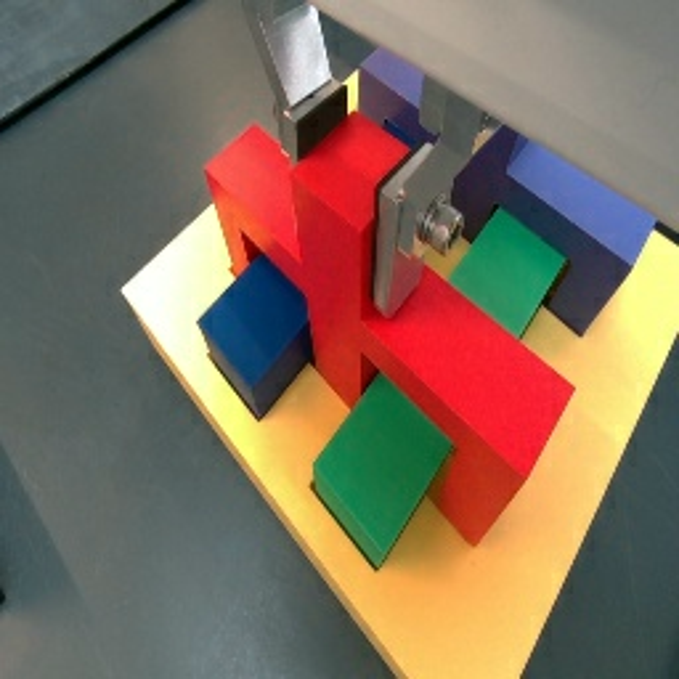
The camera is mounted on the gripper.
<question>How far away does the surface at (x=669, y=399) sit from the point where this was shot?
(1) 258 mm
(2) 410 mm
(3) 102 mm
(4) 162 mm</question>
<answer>1</answer>
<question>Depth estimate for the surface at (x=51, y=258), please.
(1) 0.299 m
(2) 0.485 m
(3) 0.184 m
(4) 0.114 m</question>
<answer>1</answer>
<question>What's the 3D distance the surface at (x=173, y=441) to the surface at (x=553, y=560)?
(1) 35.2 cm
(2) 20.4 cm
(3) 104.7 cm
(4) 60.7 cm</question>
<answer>2</answer>
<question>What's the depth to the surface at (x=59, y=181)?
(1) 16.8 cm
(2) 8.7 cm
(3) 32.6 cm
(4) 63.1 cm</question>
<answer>3</answer>
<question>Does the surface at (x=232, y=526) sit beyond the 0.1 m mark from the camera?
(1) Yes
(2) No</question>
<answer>1</answer>
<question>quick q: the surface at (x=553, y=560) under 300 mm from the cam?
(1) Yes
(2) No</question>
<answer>1</answer>
